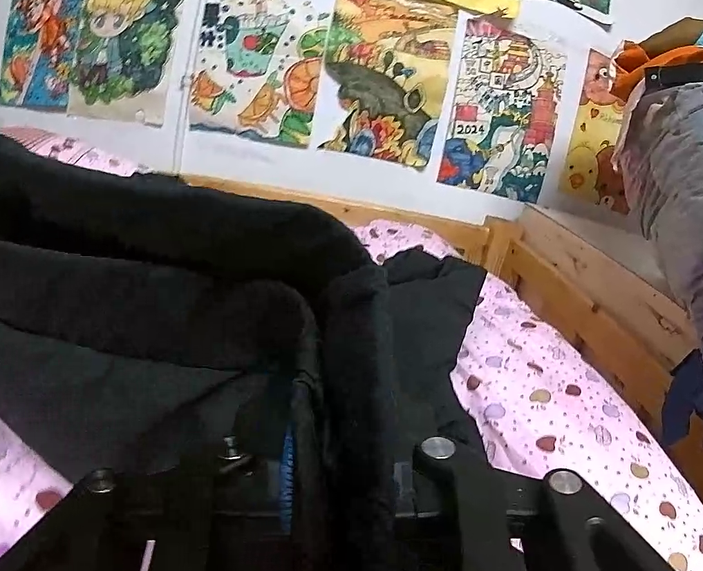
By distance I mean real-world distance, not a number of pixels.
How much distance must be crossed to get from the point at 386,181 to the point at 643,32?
3.170 feet

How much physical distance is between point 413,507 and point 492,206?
39.77 inches

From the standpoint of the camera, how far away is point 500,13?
79.6 cm

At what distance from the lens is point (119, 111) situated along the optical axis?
0.714 meters

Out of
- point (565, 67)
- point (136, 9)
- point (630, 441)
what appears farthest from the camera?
point (565, 67)

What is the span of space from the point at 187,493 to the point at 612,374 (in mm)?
589

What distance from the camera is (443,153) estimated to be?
0.914m

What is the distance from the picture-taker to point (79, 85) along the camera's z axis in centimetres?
66.9

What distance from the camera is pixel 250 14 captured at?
699mm

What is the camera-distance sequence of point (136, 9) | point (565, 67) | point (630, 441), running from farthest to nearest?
point (565, 67), point (136, 9), point (630, 441)

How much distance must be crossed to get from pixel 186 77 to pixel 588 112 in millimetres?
998

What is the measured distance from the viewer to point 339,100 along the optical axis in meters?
0.814

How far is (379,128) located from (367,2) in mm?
276

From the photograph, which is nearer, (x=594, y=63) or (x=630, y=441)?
(x=630, y=441)

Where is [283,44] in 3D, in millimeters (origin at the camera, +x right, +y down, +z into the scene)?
(-130, -475, 742)

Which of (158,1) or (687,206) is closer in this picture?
(687,206)

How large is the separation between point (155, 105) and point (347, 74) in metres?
0.396

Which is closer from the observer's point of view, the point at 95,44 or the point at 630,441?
the point at 630,441

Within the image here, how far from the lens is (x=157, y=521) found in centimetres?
6.5

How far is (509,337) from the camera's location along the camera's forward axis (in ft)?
1.461

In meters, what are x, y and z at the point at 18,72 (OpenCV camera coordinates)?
(-0.712, -0.444, 0.620)

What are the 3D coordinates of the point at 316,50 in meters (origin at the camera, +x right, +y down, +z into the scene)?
(-0.066, -0.469, 0.760)

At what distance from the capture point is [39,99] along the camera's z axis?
2.158ft
